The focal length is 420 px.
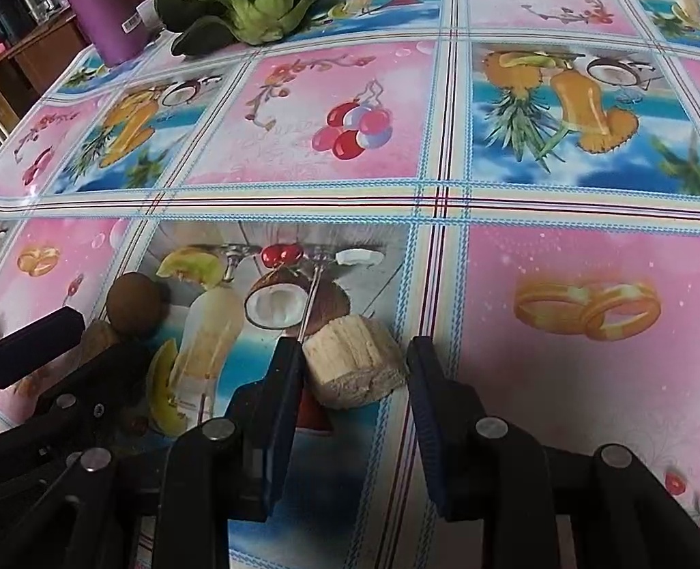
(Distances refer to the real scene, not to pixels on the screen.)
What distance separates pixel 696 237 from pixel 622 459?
0.376 feet

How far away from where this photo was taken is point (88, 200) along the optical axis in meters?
0.225

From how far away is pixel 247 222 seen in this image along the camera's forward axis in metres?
0.179

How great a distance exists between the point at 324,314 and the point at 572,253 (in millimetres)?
92

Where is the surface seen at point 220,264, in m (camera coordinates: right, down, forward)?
(-0.054, -0.008, 0.170)

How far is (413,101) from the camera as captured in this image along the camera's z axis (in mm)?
198

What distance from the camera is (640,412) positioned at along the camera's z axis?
103 millimetres

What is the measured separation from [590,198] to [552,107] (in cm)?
6.0

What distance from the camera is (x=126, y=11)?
12.88 inches

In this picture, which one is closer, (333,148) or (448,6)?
(333,148)

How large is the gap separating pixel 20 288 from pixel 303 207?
18.9cm

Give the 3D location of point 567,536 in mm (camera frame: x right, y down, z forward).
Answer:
(59, 72, 89)

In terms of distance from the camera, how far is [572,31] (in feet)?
0.685

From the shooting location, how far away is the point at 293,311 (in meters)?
0.151

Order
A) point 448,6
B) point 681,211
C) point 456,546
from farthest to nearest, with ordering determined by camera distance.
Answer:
1. point 448,6
2. point 681,211
3. point 456,546

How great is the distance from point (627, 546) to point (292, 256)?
145 mm

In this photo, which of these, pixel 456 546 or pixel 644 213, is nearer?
pixel 456 546

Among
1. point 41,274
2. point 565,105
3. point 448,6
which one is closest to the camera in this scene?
point 565,105

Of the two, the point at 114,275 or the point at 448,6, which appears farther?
the point at 448,6

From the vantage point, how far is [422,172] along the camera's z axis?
17.0 centimetres

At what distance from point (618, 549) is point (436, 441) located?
0.042 m

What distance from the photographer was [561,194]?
0.489 ft

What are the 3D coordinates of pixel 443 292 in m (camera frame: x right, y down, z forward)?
(0.032, 0.003, 0.141)
